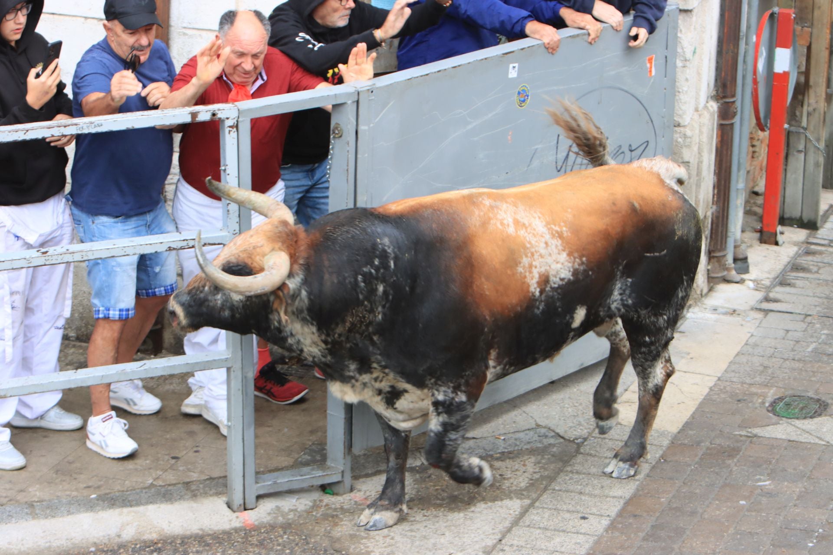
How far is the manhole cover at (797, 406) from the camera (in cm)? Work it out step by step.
Endpoints: (768, 405), (827, 409)
Physical span ≈ 30.6 cm
Apparent span = √((827 - 768)² + (409 - 405)²) = 59 px
Focal length ≈ 2100 px
Depth = focal length · physical span / apparent span = 2100 · 30.6 / 59 = 1089.2 cm
